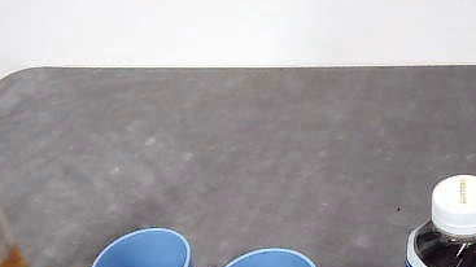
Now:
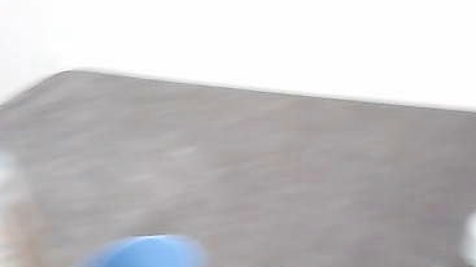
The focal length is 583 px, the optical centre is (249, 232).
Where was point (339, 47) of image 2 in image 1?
[288, 18]
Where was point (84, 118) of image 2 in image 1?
[49, 117]
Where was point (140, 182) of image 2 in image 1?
[116, 174]
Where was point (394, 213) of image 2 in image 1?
[361, 174]
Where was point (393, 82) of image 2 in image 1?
[345, 46]
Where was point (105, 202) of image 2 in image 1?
[86, 199]
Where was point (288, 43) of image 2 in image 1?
[239, 19]
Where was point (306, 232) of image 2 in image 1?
[282, 204]
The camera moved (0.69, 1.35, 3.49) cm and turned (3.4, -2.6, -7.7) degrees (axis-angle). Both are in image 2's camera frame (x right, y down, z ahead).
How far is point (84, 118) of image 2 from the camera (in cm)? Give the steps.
In image 1: (49, 117)
Lens distortion: small
With the camera's turn undone = (49, 117) rotated by (-3.4, 2.6, 7.7) degrees = (94, 131)
Shift in y = 131 - 118 = 13 px
Pixels from centre = 131 - 232 = -101 px
Depth = (focal length * move down - pixels from centre * move ahead) / shift = (583 * 1.35 - (-101) * 3.49) / 13 = (787.05 - (-352.49)) / 13 = 1139.54 / 13 = 87.7 cm
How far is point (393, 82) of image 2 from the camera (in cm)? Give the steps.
In image 1: (345, 46)
Lens distortion: small
With the camera's turn undone = (345, 46) rotated by (-3.4, 2.6, 7.7) degrees = (392, 98)
Shift in y = 98 - 82 = 16 px
Pixels from centre = 98 - 232 = -134 px
Depth = (focal length * move down - pixels from centre * move ahead) / shift = (583 * 1.35 - (-134) * 3.49) / 16 = (787.05 - (-467.66)) / 16 = 1254.71 / 16 = 78.4 cm
